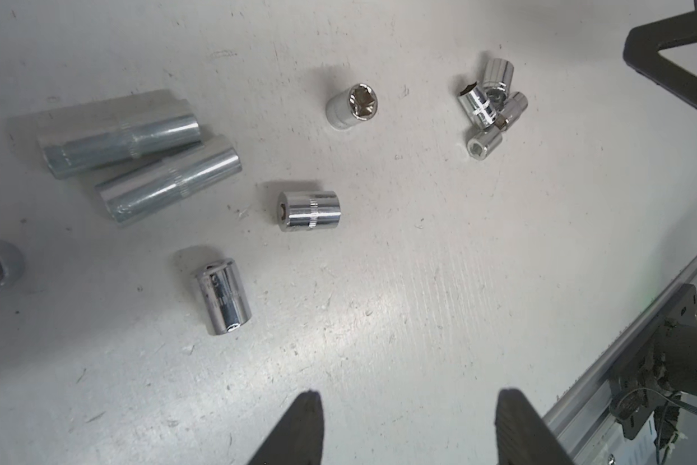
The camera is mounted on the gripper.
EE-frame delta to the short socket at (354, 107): 1.3 cm to the left, 3.5 cm up and 11.2 cm forward.
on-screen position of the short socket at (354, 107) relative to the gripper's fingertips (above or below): Above.
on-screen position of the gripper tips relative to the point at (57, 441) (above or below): Above.
